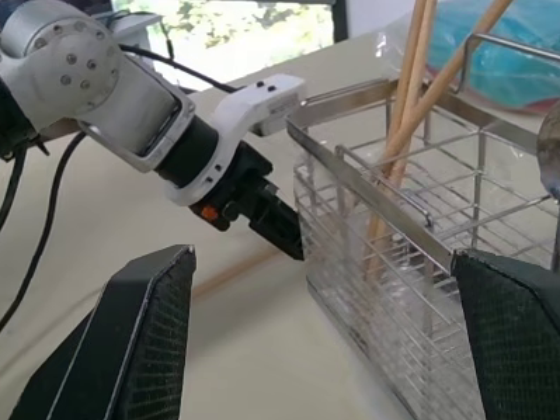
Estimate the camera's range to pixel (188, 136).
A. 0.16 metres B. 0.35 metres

B

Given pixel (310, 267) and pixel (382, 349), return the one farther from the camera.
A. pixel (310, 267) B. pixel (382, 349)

A

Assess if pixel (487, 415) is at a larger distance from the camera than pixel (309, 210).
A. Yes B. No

B

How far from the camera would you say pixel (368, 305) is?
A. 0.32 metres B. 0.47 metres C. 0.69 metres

A

